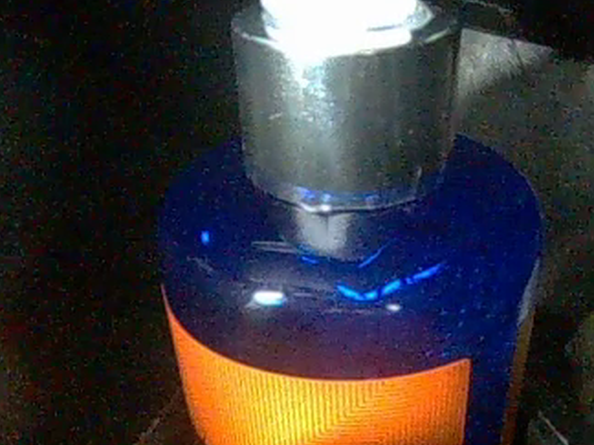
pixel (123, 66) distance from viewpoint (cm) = 18.0
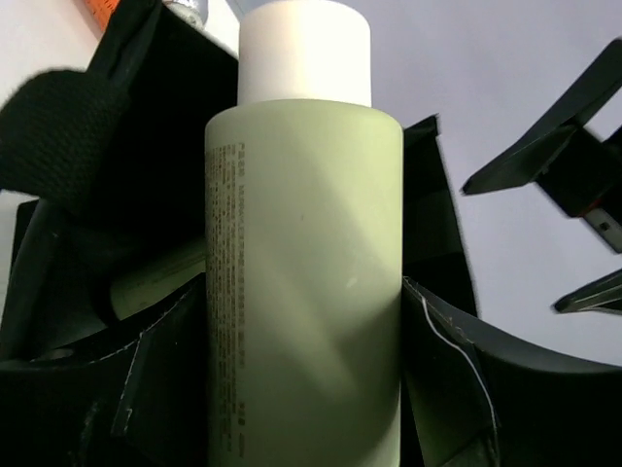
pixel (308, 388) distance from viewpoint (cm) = 9.9
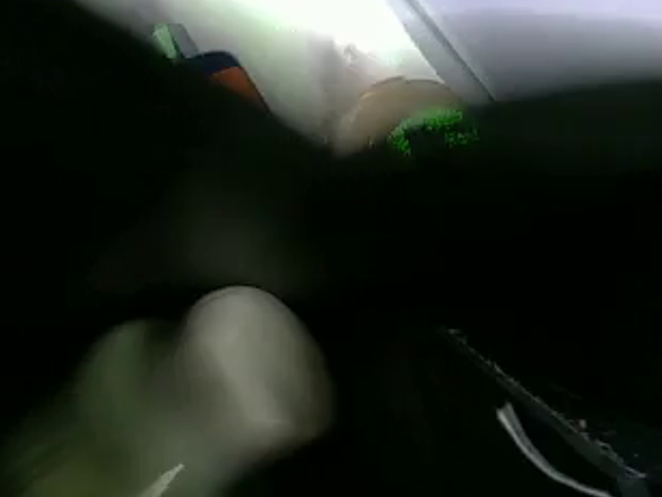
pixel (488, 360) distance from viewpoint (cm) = 13.3
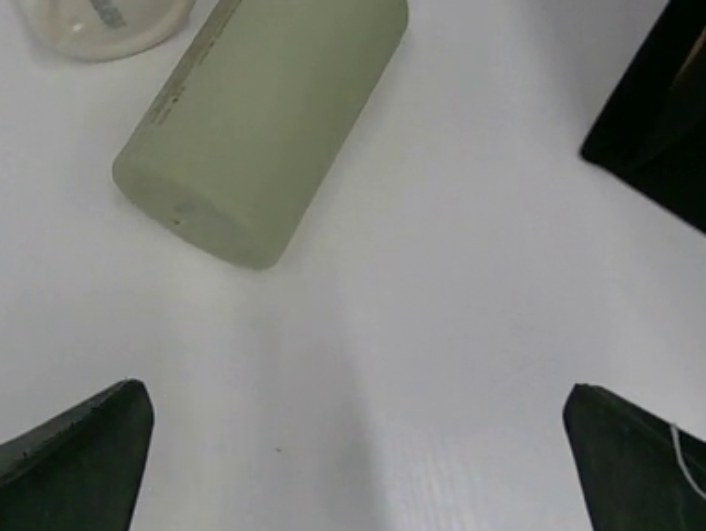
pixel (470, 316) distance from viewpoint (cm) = 30.3
